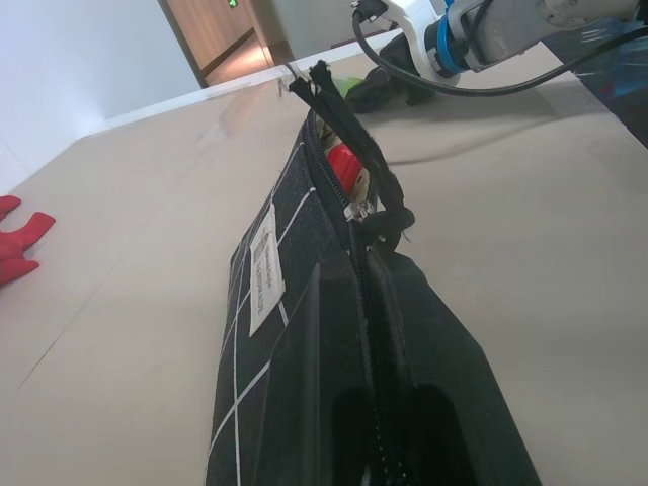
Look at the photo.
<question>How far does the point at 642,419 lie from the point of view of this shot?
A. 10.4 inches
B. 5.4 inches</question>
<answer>B</answer>
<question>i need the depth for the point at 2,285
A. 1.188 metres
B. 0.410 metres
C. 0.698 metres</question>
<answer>B</answer>
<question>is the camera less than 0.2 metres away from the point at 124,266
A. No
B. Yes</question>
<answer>A</answer>
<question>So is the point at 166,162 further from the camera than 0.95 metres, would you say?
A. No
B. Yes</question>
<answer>A</answer>
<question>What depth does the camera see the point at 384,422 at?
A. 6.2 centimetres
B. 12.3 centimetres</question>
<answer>A</answer>
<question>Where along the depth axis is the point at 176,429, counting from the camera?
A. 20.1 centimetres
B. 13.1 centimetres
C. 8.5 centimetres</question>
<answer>A</answer>
